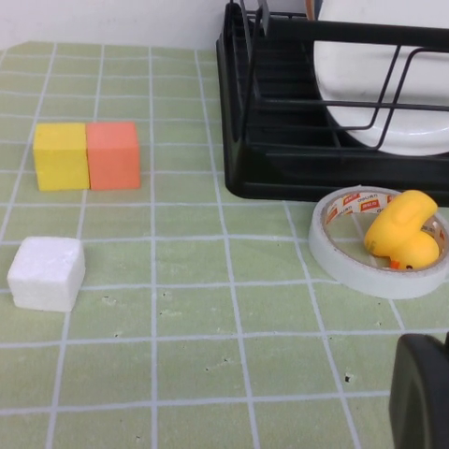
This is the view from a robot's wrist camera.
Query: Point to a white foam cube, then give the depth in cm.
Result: (46, 271), 32.8 centimetres
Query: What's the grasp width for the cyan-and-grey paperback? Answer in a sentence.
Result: I don't see the cyan-and-grey paperback anywhere in the frame.
